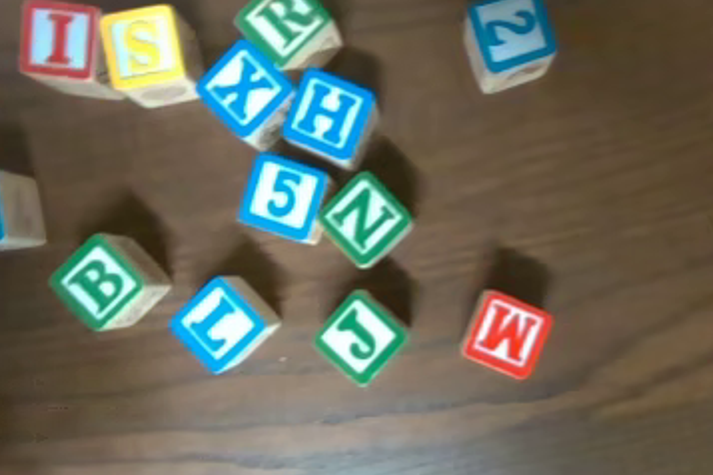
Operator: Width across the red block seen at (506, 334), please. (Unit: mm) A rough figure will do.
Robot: 31 millimeters
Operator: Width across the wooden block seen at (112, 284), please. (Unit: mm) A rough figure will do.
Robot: 38 millimeters
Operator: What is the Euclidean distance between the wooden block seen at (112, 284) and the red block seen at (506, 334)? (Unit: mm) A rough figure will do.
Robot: 166 millimeters
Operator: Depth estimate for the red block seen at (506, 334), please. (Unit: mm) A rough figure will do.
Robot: 274 millimeters
